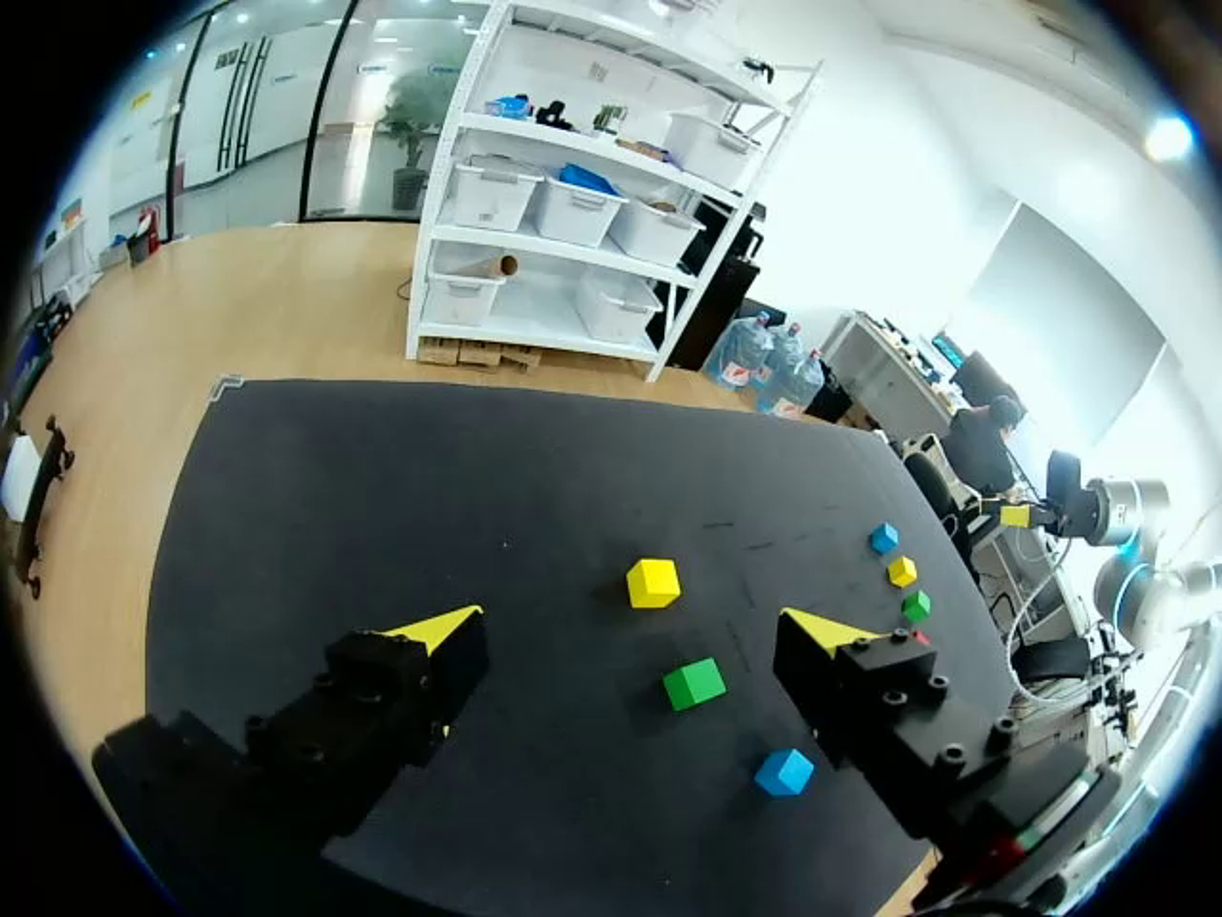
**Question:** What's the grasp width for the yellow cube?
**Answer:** about 40 mm

